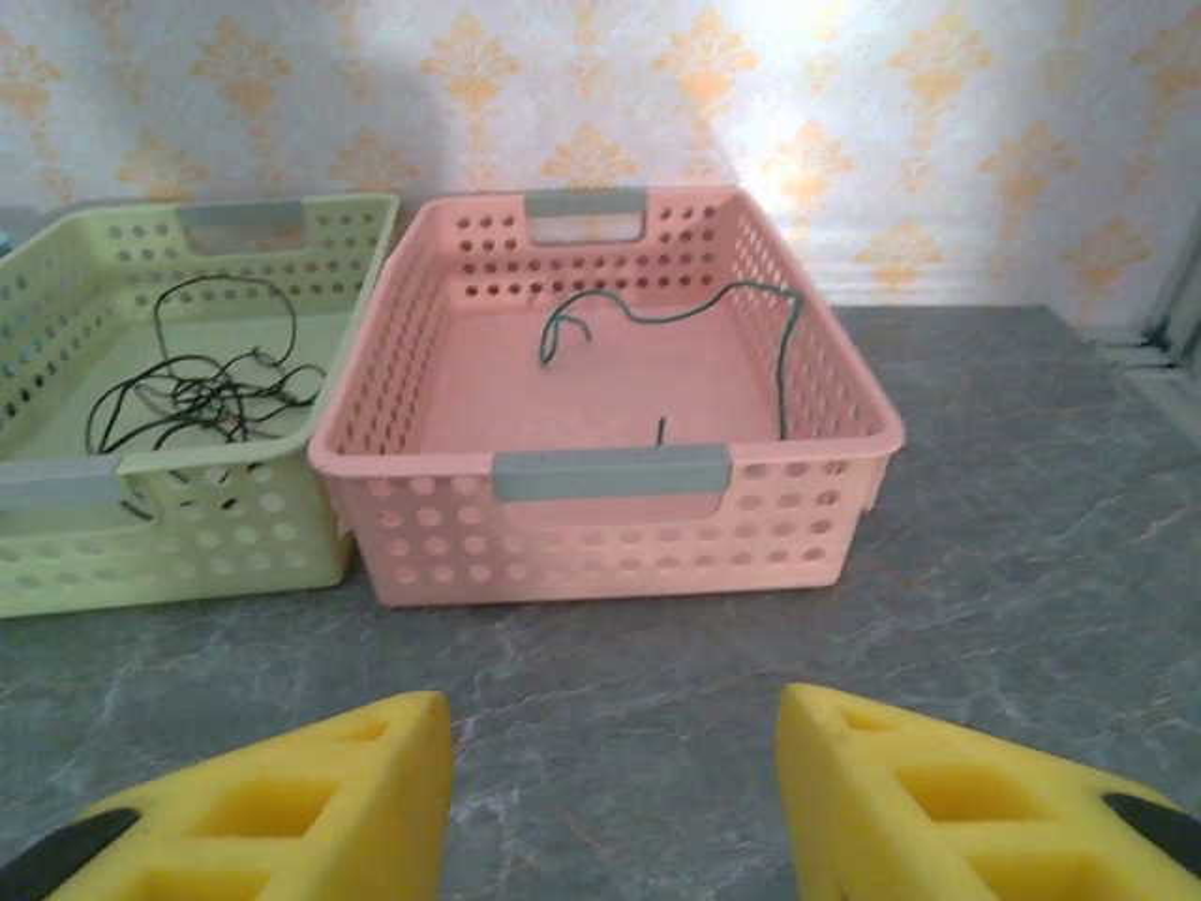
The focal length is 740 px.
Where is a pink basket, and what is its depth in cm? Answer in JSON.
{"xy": [494, 477], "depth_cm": 24.2}
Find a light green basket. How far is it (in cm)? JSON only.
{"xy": [244, 524], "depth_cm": 28.0}
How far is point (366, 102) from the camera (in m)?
0.458
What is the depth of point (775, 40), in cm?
43.5
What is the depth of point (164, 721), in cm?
26.2
